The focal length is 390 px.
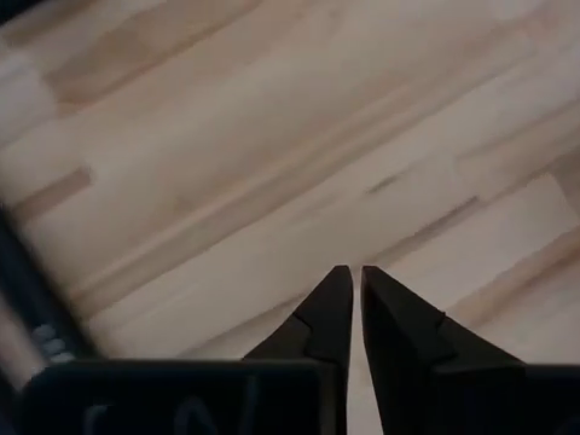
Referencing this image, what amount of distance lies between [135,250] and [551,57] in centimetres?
29.1

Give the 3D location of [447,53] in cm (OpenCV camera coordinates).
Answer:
(10.0, -10.4, 24.0)

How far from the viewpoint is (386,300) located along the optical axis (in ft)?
0.266

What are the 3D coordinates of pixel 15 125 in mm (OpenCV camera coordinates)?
(-165, -56, 251)

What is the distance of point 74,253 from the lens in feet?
0.825

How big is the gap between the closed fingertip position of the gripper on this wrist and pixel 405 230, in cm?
14.6

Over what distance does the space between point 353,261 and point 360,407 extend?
0.094 m

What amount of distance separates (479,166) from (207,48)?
18.5 centimetres

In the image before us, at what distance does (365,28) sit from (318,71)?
4.0 cm

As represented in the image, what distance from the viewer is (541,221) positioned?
240mm

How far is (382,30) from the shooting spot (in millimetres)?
242

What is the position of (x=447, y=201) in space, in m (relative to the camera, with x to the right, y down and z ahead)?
(0.101, -0.010, 0.242)

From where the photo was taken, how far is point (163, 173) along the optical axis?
9.78 inches

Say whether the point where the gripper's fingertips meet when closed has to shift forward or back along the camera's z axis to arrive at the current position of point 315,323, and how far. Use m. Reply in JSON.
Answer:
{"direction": "back", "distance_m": 0.037}

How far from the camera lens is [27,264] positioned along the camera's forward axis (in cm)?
24.8

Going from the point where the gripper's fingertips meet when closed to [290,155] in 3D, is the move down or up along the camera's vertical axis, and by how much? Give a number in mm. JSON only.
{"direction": "up", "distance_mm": 59}

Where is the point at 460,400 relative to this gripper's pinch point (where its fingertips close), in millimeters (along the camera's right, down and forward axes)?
(2, 3, -61)

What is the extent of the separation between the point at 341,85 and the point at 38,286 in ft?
0.726

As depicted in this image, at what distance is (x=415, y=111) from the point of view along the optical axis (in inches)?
9.52

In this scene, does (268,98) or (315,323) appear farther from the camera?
(268,98)

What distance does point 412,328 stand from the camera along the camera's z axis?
68 millimetres

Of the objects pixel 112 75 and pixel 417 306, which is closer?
pixel 417 306

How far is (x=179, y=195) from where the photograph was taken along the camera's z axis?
0.814 ft

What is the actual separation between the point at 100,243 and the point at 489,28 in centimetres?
27.9

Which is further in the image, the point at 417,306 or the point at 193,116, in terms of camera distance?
the point at 193,116
